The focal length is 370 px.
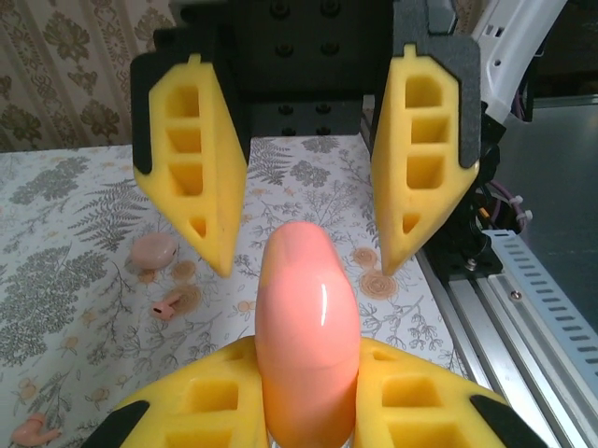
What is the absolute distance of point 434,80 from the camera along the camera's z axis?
4.13 inches

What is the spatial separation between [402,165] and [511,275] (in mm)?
348

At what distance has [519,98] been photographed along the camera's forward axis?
64.0 cm

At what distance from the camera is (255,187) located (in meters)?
0.519

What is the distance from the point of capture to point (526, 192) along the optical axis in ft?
1.631

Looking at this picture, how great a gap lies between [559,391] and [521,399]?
0.033 m

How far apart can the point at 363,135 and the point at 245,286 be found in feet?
1.196

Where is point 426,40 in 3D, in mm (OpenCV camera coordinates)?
(36, -54, 106)

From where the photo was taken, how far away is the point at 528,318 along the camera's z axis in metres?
0.343

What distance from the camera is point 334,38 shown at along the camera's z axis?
124mm

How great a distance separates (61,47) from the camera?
0.577 metres

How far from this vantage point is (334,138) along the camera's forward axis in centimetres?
62.1

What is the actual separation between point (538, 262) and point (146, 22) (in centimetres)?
63.8

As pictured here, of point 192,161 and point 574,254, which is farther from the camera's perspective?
point 574,254

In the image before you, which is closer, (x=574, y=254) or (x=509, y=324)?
(x=509, y=324)

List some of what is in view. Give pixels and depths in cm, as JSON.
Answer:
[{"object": "charging case", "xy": [307, 318], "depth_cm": 6.5}]

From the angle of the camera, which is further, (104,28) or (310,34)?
(104,28)

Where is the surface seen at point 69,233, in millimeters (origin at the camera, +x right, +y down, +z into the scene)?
(-292, 12, 453)
